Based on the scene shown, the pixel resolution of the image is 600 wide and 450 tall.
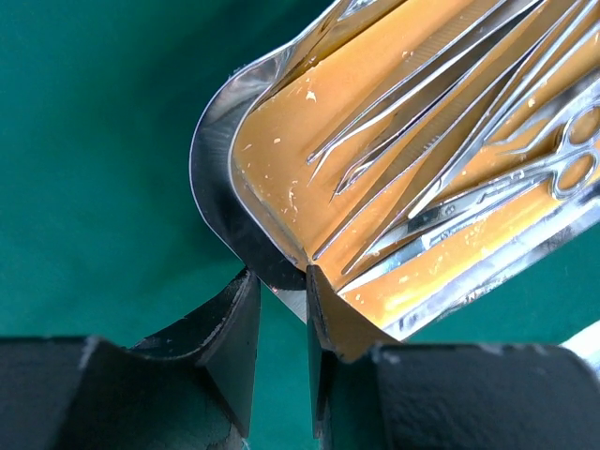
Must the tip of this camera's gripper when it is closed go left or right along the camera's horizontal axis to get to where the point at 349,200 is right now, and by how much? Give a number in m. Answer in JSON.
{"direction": "right", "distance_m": 0.028}

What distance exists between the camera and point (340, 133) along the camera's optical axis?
144 millimetres

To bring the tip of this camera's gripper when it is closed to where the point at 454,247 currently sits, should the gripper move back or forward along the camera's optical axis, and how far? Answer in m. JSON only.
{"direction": "forward", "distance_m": 0.044}

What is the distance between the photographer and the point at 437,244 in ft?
0.616

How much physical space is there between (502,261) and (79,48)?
0.738 feet

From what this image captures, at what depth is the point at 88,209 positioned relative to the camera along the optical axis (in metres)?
0.136

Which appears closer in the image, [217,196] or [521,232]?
[217,196]

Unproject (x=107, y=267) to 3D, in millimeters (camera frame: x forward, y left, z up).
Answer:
(146, 76, -16)

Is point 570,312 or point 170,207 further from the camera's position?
point 570,312

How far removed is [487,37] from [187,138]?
12.5cm

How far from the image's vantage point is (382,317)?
0.197 metres

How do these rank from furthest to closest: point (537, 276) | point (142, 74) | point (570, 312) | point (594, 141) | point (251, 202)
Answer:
point (570, 312)
point (537, 276)
point (594, 141)
point (251, 202)
point (142, 74)

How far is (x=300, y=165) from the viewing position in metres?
0.144

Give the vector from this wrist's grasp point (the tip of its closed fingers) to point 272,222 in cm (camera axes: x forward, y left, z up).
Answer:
(0.1, 0.5, 2.0)

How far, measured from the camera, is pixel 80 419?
29 mm

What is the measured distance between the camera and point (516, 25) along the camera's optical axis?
0.147m

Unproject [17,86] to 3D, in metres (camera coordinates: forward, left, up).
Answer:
(0.114, 0.087, 0.044)

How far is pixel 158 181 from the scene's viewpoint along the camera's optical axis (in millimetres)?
140

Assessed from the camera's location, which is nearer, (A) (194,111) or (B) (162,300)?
(A) (194,111)

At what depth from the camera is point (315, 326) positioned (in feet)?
0.272

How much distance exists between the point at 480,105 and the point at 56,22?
16.0cm

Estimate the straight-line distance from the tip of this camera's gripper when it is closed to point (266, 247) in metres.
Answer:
0.012

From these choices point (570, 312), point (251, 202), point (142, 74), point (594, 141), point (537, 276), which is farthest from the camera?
point (570, 312)

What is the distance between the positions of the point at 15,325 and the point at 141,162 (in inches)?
3.40

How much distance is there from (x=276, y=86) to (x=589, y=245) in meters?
0.260

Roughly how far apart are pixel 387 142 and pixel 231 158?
2.57 inches

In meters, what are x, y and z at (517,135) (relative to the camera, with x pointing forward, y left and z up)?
(0.173, -0.106, 0.044)
